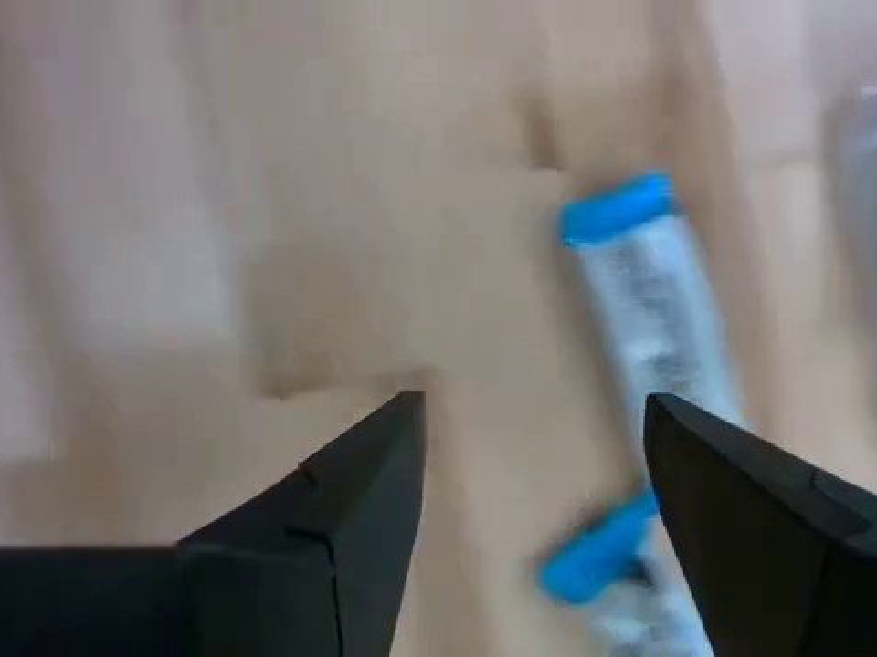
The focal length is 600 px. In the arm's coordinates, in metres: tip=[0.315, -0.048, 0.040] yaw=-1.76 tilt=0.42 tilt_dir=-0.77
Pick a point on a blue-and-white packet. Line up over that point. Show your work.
Blue-and-white packet: pixel (656, 312)
Going straight down, the gripper lands at: (493, 392)
Error right in the image ≈ 0.044 m
Error up in the image ≈ 0.022 m
Image right, in the arm's axes = (cos(yaw), sin(yaw)) = (cos(-1.76), sin(-1.76)) = (-0.188, -0.982)
Image up, in the arm's axes = (-sin(yaw), cos(yaw)) = (0.982, -0.188)
Move = error right × image right + error up × image up = 0.044 × (-0.188, -0.982) + 0.022 × (0.982, -0.188) = (0.013, -0.047) m
Goal = tip + move = (0.315, -0.048) + (0.013, -0.047) = (0.328, -0.095) m
Length of the move = √(0.013² + (-0.047)²) = 0.049 m
Lined up before the move (within 0.02 m)? 0.049 ≥ 0.02, so no
